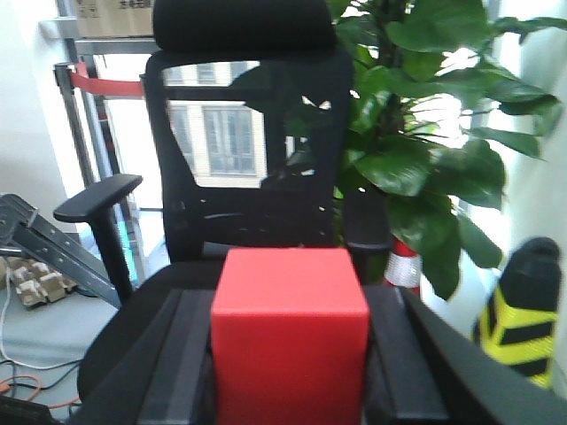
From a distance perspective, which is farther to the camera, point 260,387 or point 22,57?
point 22,57

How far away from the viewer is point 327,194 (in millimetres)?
1076

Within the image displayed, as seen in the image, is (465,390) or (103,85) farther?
(103,85)

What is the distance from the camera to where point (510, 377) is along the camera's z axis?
7.3 centimetres

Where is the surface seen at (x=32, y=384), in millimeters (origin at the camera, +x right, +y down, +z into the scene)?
(-756, 565, 1322)

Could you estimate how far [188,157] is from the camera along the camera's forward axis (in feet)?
3.672

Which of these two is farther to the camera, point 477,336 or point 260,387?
point 477,336

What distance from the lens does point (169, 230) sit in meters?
1.149

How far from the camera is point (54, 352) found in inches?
57.31

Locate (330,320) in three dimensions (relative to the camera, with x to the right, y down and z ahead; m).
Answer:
(0.009, 0.023, 0.083)

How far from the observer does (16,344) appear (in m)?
1.503

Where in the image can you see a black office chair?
[244, 150]

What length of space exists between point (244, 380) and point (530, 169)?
127.8cm

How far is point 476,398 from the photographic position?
0.064 meters

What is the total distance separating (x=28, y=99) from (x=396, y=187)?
1608 mm

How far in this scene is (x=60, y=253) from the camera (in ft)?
3.544

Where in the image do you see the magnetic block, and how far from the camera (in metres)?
(290, 336), 0.084 metres

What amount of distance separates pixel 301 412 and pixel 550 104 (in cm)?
109.4

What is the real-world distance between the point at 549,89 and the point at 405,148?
0.436m
